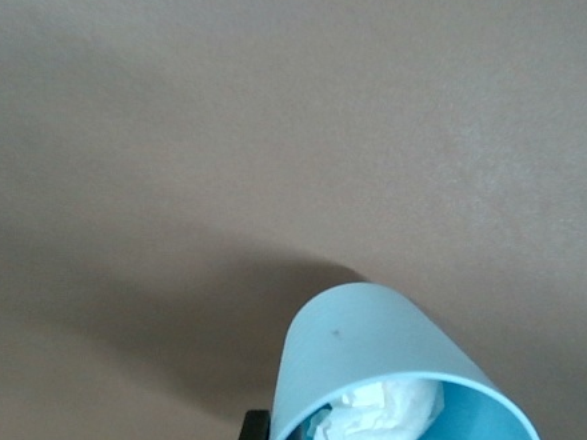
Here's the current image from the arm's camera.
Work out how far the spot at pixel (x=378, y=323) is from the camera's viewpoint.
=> Somewhere near 16.0cm.
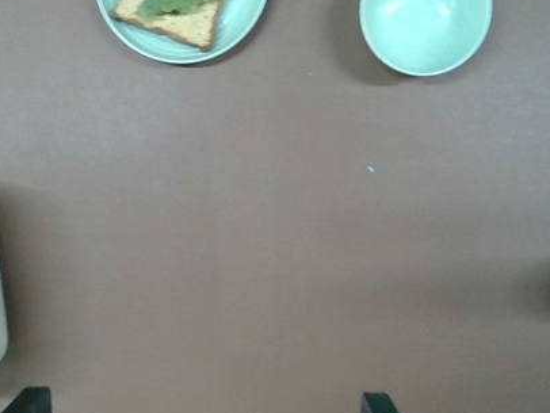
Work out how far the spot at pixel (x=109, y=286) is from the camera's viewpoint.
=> Somewhere near 64.4cm.
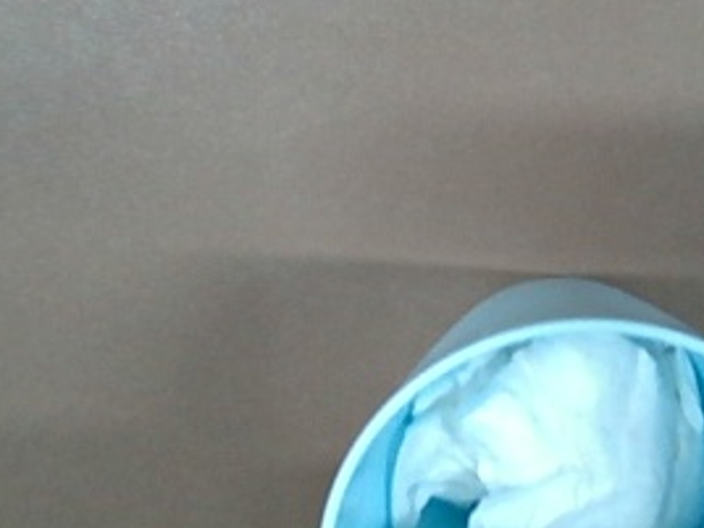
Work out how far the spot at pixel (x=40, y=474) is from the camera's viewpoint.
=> Somewhere near 23.8cm.
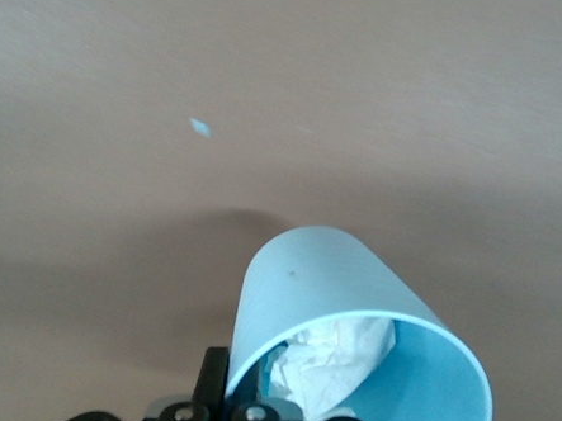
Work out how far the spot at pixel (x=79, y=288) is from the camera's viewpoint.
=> Somewhere near 23.8cm.
